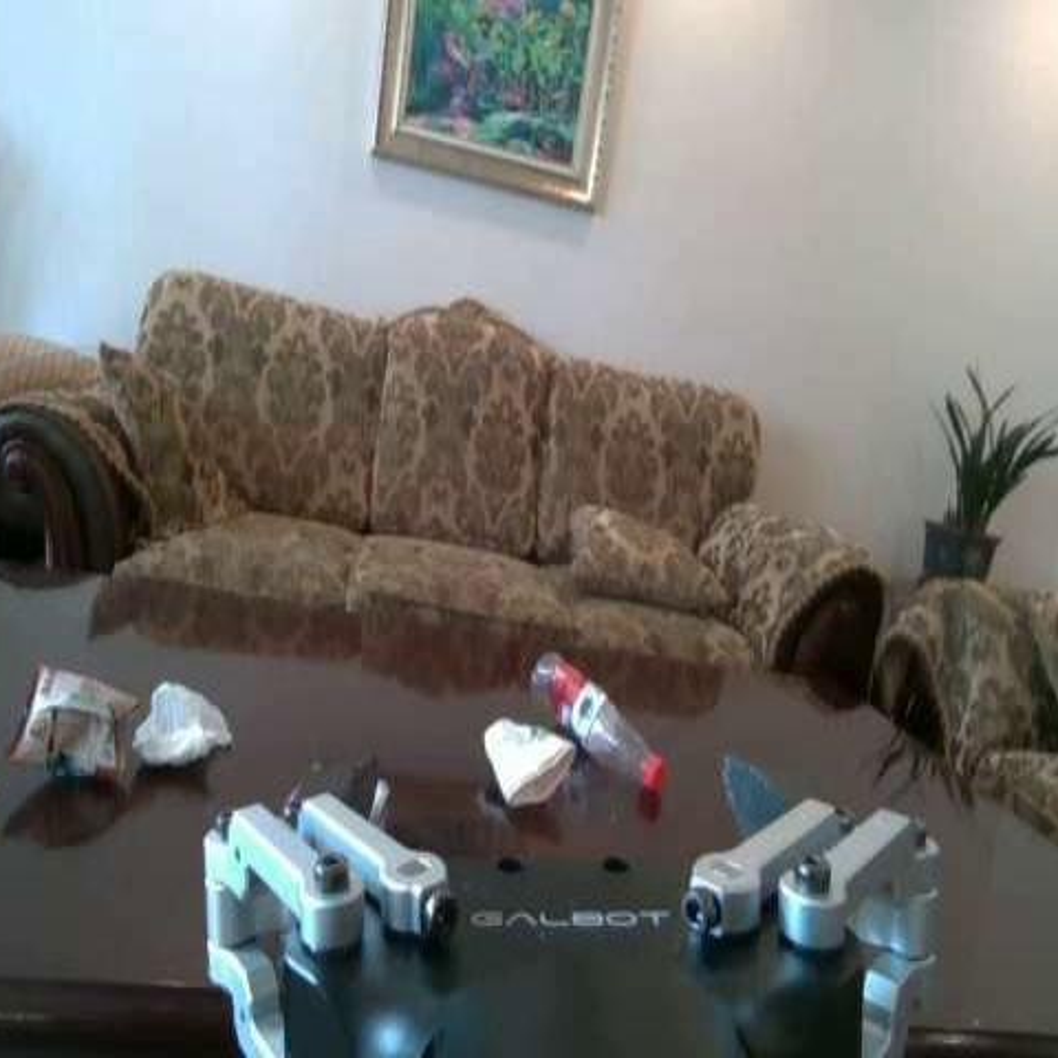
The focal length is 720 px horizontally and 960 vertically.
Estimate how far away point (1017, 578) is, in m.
2.99
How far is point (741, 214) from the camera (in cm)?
267.6
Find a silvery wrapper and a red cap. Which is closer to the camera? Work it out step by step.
Silvery wrapper: at (73, 726), depth ~ 71.5 cm
Red cap: at (651, 772), depth ~ 95.2 cm
Compare the depths: 71.5 < 95.2
Answer: silvery wrapper
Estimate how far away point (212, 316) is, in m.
2.18
